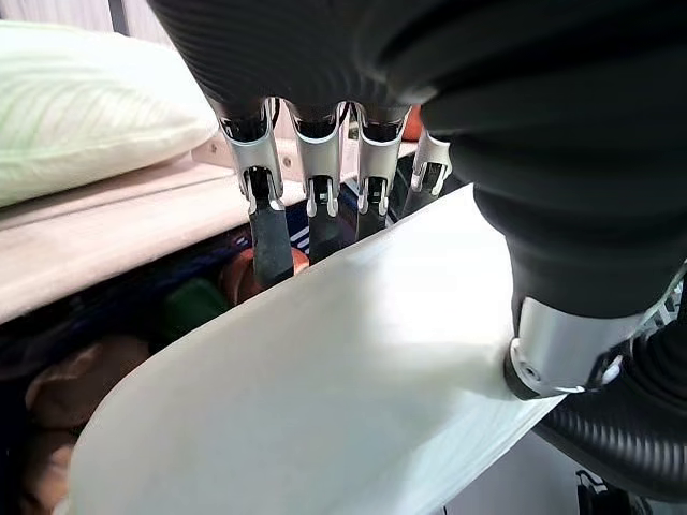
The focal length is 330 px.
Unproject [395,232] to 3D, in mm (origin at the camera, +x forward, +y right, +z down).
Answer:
(121, 16, -16)

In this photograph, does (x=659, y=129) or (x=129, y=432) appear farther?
(x=129, y=432)

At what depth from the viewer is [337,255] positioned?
4.67 inches

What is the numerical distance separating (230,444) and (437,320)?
70 mm

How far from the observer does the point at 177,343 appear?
0.102 meters

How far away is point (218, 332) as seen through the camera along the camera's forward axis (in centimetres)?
10.3

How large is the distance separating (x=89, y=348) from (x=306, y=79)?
347 millimetres

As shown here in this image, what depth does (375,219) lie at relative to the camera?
0.155m

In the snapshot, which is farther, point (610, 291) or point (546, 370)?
point (546, 370)

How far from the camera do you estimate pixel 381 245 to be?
119 millimetres

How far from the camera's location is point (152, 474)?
0.087m

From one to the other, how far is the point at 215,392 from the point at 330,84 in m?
0.084

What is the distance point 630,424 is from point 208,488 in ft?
0.583

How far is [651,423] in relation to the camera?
5.91 inches

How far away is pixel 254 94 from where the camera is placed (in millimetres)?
77

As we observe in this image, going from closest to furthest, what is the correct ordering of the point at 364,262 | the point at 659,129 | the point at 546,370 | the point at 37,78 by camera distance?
1. the point at 659,129
2. the point at 546,370
3. the point at 364,262
4. the point at 37,78

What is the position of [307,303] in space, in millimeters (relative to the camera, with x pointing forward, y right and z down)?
(107, -14, 8)

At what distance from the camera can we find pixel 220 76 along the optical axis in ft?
0.236

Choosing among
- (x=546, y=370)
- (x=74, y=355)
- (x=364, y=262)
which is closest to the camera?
(x=546, y=370)

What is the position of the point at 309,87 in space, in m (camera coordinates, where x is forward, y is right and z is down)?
(0.071, -0.009, -0.040)

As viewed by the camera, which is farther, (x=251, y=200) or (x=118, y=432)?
(x=251, y=200)

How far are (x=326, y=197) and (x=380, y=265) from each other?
0.169ft

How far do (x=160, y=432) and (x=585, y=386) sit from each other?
0.363 ft
